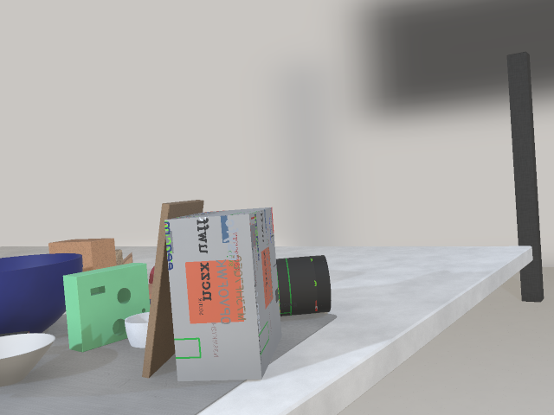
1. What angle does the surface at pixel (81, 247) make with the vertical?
0°.
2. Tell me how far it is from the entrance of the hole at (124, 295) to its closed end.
2 centimeters.
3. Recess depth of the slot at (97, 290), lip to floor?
1 centimeter.
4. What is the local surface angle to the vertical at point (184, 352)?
0°.
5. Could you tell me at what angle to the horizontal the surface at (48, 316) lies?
49°.
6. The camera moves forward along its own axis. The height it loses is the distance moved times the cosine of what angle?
88°.
